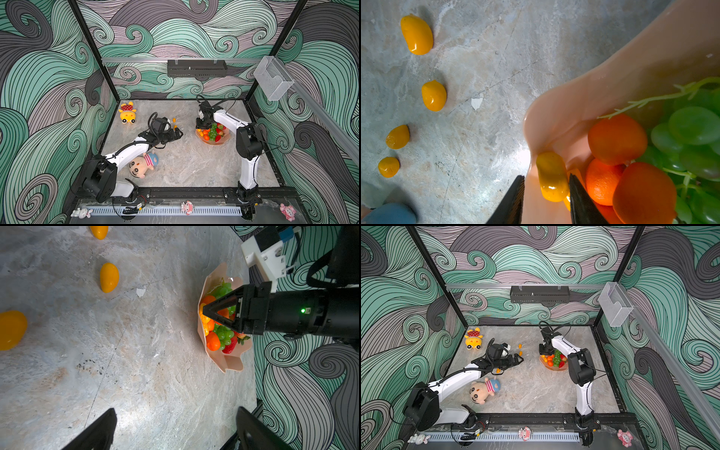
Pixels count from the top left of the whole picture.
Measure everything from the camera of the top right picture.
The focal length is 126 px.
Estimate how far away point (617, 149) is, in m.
0.091
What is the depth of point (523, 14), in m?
0.129
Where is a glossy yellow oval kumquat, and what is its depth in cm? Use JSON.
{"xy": [552, 180], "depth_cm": 9.4}
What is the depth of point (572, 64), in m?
0.129
